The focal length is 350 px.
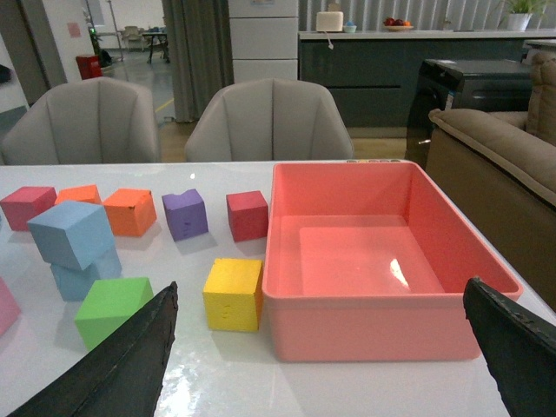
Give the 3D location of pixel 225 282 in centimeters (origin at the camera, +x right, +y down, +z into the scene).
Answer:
(-6.1, 8.1, 39.9)

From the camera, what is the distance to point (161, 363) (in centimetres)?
8.8

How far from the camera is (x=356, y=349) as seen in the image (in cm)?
36.5

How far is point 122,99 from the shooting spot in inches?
40.77

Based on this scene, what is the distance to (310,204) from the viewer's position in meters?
0.640

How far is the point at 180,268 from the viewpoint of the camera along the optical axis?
52.7 centimetres

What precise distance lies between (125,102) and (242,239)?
71.1 cm

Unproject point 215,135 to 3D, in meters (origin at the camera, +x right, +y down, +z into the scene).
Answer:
(-0.183, -0.227, 1.012)

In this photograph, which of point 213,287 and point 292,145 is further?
point 292,145

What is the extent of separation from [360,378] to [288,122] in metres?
0.835

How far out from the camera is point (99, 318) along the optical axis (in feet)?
1.173

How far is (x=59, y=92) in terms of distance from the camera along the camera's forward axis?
1.041 metres

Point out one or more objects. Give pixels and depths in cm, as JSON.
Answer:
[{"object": "pink bin", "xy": [365, 322], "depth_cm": 34.0}]

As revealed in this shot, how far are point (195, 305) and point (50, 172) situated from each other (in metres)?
0.649

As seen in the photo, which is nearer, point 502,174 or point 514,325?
point 514,325

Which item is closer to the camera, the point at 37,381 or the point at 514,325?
the point at 514,325

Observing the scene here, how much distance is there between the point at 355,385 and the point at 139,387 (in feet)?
1.088

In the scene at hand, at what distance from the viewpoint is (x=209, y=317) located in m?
0.407
